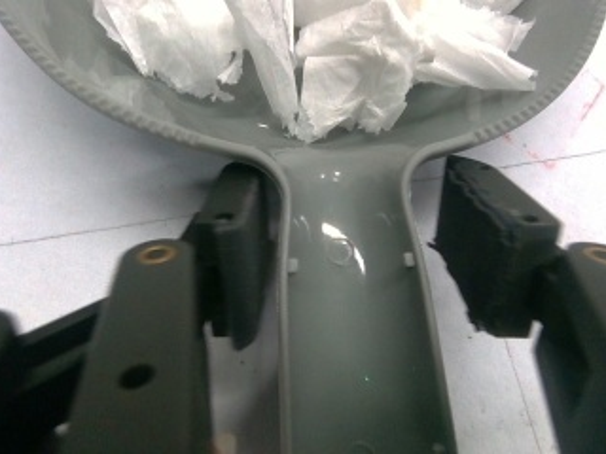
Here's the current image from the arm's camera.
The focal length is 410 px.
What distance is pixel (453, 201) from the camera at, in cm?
8.4 centimeters
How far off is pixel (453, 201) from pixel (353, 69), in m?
0.038 meters
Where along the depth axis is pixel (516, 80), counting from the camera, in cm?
8.6 centimeters
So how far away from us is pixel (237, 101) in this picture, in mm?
104 millimeters
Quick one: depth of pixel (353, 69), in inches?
3.7 inches
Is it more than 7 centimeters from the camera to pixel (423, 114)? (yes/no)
yes
